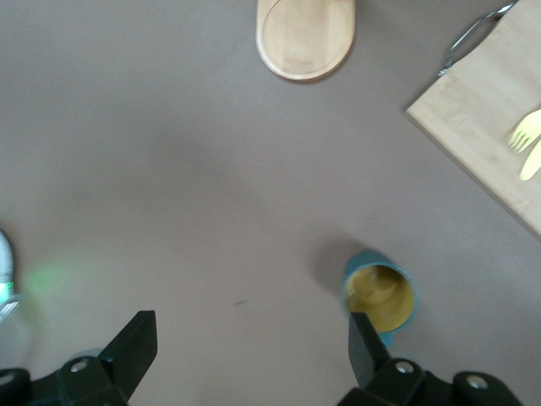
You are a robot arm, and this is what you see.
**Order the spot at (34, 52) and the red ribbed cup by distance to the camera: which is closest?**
not in the image

